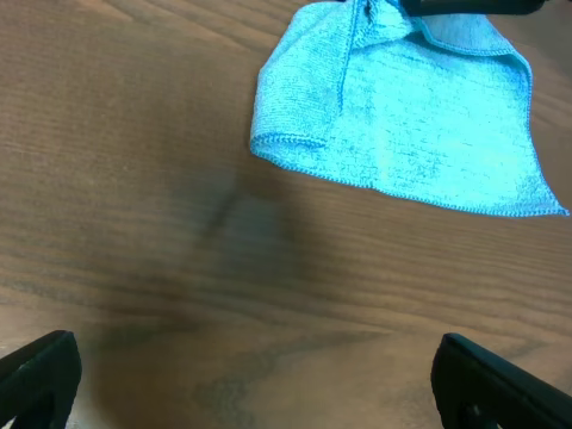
<question>Which way to the cloth at (395, 93) from the tool tip, left or right?</question>
<answer>right</answer>
<question>To aim the TCP right at the cloth at (395, 93), is that up or down in the image?</question>
<answer>up</answer>
<question>how far ahead along the gripper direction is the cloth at (395, 93)
(in centimeters)</question>
<answer>22.6 cm</answer>
